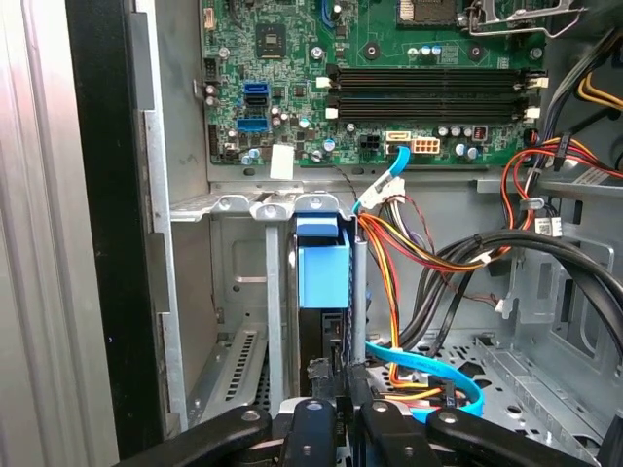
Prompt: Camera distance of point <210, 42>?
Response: 27.2 cm.

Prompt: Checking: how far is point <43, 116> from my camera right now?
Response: 29.7 cm from the camera.

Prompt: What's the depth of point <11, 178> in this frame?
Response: Close to 30.5 cm.

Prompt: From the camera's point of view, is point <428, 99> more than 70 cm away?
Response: no

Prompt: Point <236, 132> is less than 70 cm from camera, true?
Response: yes

